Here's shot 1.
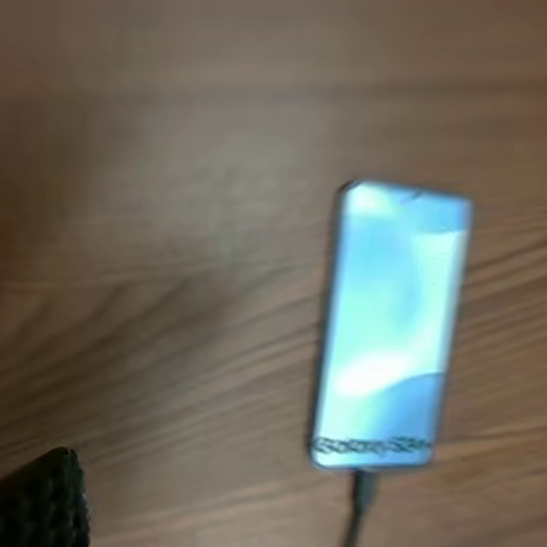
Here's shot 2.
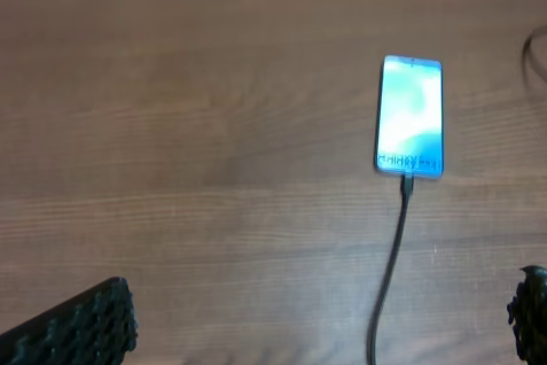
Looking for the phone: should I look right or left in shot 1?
right

